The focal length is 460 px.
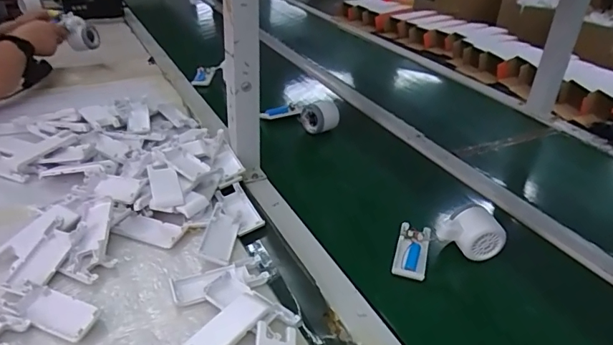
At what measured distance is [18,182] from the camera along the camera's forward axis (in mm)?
669

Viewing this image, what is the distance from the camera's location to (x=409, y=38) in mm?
1555

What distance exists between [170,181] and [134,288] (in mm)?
171

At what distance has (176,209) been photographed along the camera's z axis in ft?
1.98

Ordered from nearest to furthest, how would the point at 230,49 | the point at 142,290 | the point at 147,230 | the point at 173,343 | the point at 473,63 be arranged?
the point at 173,343
the point at 142,290
the point at 147,230
the point at 230,49
the point at 473,63

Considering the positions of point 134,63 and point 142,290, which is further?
point 134,63

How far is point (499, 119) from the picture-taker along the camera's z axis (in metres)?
1.13

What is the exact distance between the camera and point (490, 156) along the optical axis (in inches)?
35.12

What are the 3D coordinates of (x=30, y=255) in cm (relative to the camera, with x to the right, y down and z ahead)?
(-31.5, 9.4, 52.7)

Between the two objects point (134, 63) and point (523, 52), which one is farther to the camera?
point (523, 52)

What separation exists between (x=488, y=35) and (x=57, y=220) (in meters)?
1.34

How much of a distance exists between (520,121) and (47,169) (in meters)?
0.97

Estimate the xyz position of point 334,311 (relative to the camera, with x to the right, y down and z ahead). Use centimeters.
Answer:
(3.1, 15.3, 50.7)

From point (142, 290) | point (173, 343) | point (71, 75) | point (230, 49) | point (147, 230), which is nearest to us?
point (173, 343)

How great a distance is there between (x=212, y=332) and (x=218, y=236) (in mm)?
154

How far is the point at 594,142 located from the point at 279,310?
76.8 centimetres

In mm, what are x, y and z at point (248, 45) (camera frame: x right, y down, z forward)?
(-82, -180, 654)

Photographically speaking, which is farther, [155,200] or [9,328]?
[155,200]

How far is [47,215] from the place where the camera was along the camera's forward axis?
1.891 feet

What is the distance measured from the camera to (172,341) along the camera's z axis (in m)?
0.45

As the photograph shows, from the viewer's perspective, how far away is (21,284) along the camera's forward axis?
1.606ft

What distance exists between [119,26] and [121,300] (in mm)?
1169

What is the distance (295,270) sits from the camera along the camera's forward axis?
54.2cm
